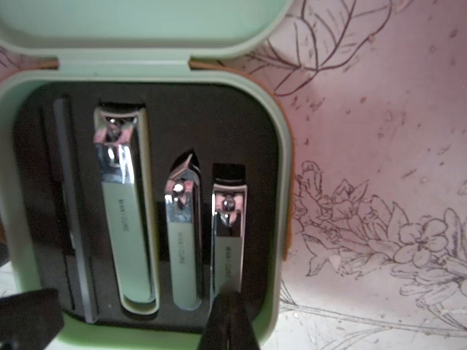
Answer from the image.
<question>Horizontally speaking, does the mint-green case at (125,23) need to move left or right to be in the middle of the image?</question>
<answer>Right.</answer>
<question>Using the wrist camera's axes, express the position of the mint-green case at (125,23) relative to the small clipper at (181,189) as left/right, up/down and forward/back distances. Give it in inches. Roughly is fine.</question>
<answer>1 in to the left / 2 in up / 0 in back.</answer>
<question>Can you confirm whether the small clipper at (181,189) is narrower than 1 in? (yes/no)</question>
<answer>Yes.</answer>
